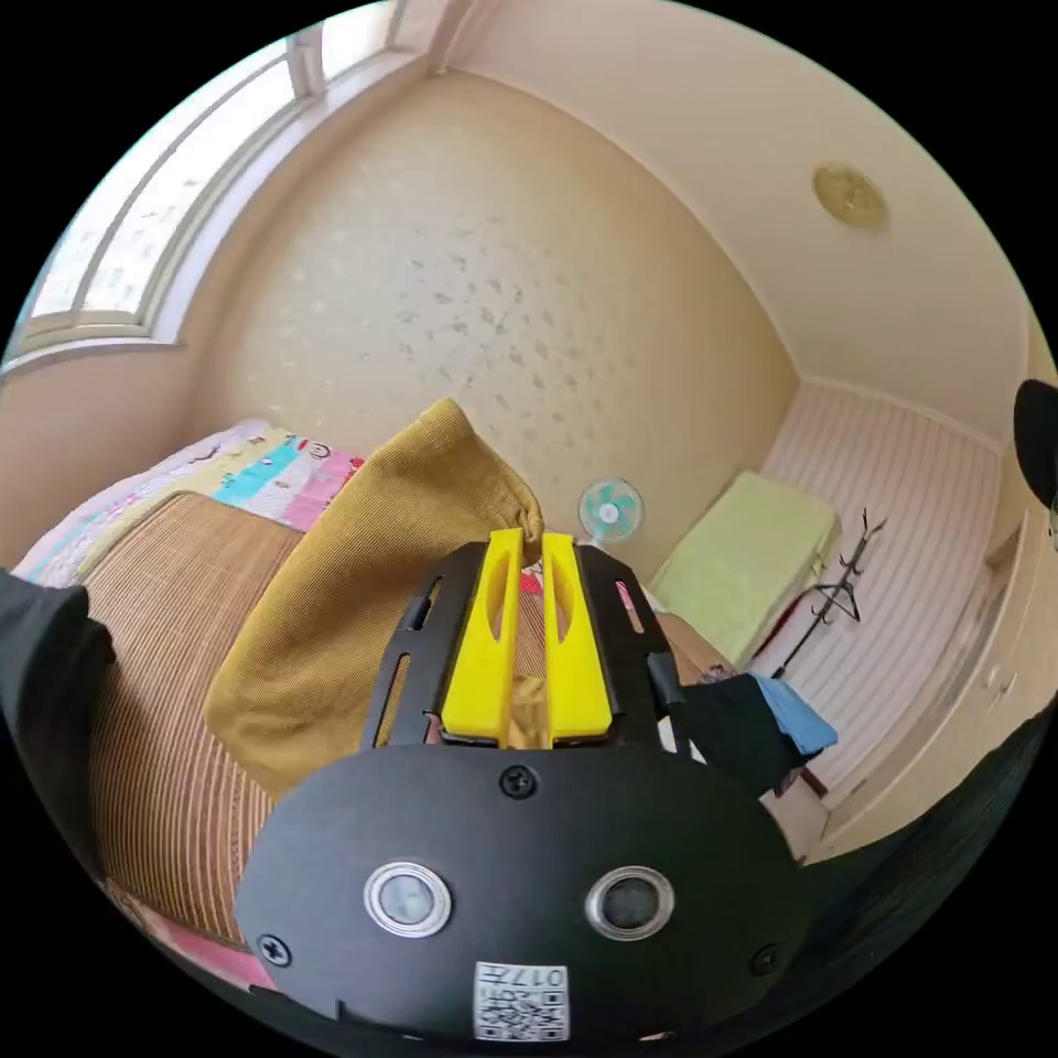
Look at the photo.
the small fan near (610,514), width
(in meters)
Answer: About 0.348 meters.
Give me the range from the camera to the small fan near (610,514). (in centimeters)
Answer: About 157.7 centimeters.
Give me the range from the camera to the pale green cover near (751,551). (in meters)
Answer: About 1.886 meters.
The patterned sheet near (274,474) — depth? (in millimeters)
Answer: About 768 millimeters.
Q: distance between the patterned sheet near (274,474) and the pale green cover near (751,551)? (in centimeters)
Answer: About 262.8 centimeters.
